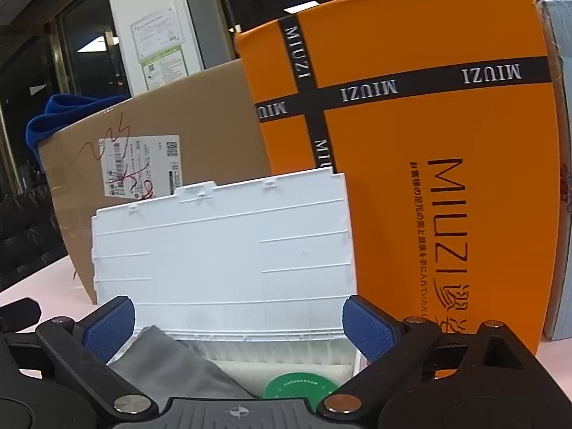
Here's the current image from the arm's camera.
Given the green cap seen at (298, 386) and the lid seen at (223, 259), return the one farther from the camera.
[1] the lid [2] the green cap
1
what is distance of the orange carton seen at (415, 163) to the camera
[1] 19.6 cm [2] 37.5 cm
1
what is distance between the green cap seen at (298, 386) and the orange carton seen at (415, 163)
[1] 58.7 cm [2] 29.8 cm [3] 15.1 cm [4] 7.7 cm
3
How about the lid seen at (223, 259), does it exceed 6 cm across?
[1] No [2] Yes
2
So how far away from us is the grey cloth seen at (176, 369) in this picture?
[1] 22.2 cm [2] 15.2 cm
1
